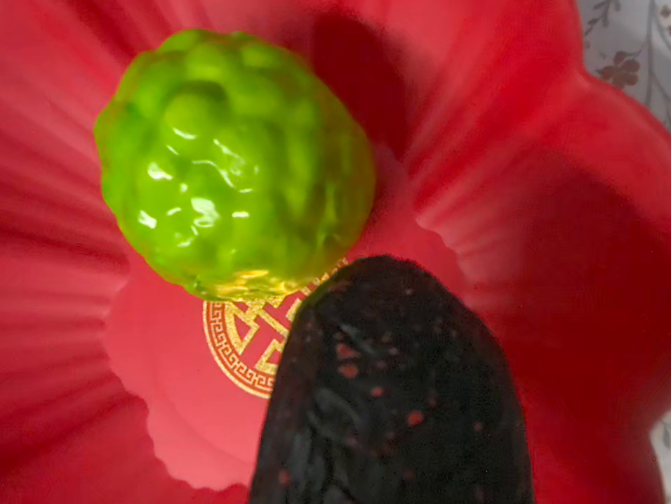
I need to know: is pixel (47,112) over 10 inches from the camera?
no

I want to know how far the ridged bright green ball seen at (234,165) is from the camera. In inches, please. Reply in plain English.
Along the camera's viewing axis, the ridged bright green ball seen at (234,165) is 4.5 inches out.

depth check: pixel (81,490) vs pixel (462,54), which is farther
Reply in plain English.
Checking pixel (81,490) against pixel (462,54), the farther from the camera turns out to be pixel (81,490).

From the camera, how far is pixel (581,106), in inches? Reply in plain English.
From where the picture was taken, pixel (581,106) is about 4.7 inches away.

nearer the camera? pixel (15,195) or pixel (545,382)
Reply in plain English.
Measured from the camera, the closer of pixel (15,195) and pixel (545,382) is pixel (545,382).

